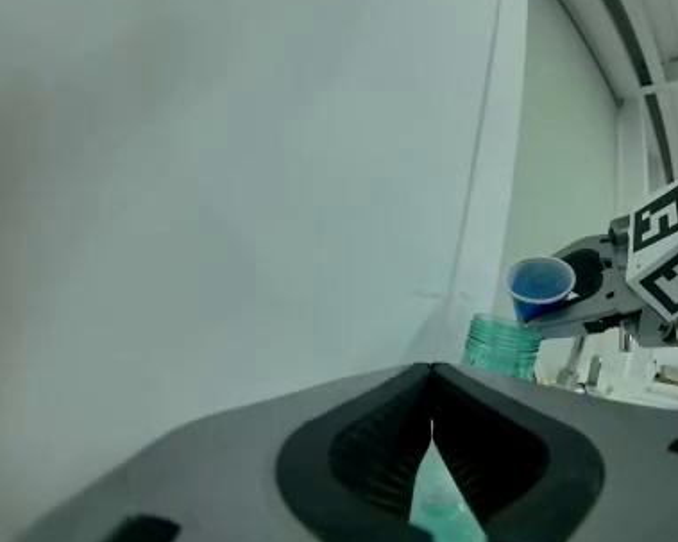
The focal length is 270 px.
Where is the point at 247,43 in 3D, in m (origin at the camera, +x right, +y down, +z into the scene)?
(-0.093, -0.188, 0.193)

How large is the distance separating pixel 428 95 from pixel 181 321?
33.2cm

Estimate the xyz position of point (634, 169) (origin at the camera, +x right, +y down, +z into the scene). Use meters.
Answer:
(1.918, -0.643, 1.004)

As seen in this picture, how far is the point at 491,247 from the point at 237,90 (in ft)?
1.13

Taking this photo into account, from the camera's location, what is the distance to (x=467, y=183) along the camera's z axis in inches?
11.85

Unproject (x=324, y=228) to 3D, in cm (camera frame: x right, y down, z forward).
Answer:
(-1.3, -3.8, 24.5)

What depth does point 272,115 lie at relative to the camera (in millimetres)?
213

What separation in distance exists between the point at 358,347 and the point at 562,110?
110.5cm

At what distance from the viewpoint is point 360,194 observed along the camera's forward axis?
25.3 centimetres

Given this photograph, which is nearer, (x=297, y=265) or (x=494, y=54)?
(x=297, y=265)

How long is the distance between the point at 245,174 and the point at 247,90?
72 mm

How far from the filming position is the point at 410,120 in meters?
0.26

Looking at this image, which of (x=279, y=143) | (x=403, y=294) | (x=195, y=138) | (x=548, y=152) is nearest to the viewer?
(x=195, y=138)

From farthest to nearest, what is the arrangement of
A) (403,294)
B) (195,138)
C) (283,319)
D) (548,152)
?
1. (548,152)
2. (403,294)
3. (283,319)
4. (195,138)

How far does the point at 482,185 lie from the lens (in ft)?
1.02

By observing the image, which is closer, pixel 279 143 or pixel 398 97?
pixel 279 143

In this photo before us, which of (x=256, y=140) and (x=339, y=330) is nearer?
(x=256, y=140)

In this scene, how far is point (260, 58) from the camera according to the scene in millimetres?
199

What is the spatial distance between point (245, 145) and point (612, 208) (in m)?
1.83

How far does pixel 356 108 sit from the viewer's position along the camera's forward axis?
237 millimetres

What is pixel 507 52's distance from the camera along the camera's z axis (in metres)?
0.30

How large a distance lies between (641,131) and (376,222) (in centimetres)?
229.6

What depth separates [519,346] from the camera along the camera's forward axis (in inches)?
7.02
